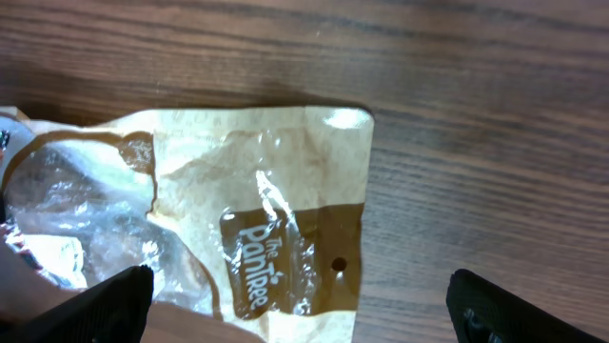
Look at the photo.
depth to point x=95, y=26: 5.4 in
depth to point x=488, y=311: 2.9 in
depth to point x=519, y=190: 4.7 in
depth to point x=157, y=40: 5.2 in
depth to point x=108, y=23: 5.3 in
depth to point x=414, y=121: 4.7 in
